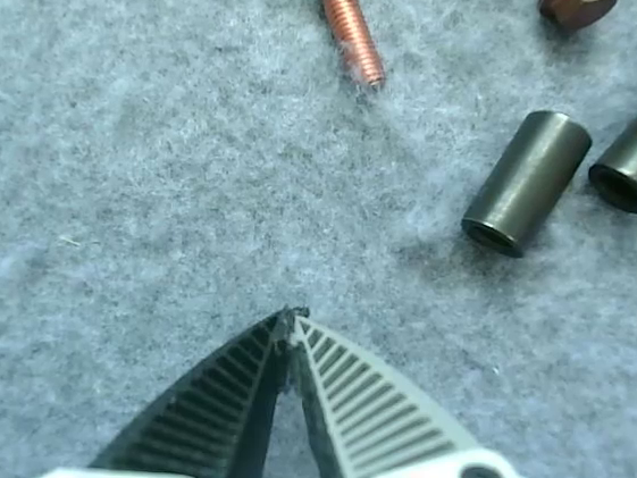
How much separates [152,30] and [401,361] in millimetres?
118

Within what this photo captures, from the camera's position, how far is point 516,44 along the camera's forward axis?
0.472 ft

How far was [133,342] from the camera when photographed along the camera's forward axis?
141mm

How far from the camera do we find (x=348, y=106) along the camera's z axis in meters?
0.145

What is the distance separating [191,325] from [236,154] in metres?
0.049

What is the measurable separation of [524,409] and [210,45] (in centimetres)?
13.2

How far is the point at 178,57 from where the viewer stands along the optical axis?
0.491ft

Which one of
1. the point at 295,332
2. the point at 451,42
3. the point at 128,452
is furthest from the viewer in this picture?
the point at 451,42

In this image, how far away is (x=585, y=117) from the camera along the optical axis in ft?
0.461

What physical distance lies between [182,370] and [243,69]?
3.40 inches

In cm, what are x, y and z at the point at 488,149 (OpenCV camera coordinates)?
(4.7, -2.5, 14.1)

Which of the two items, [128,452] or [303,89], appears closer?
[128,452]

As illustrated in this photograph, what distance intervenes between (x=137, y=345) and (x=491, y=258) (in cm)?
9.9

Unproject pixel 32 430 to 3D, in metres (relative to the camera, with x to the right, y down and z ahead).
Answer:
(-0.078, 0.053, 0.140)

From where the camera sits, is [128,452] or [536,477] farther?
[536,477]

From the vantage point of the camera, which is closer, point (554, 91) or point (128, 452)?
point (128, 452)

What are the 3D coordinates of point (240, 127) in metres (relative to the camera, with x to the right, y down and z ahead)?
(-0.022, -0.032, 0.146)

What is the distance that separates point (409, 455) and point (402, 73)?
0.104 m

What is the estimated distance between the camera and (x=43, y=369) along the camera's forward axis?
5.58 inches

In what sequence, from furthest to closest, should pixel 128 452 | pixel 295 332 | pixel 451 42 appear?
pixel 451 42 → pixel 295 332 → pixel 128 452

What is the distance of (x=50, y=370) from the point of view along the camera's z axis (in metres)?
0.142

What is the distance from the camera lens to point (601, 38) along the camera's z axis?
0.143 metres

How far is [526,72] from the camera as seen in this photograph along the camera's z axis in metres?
0.143
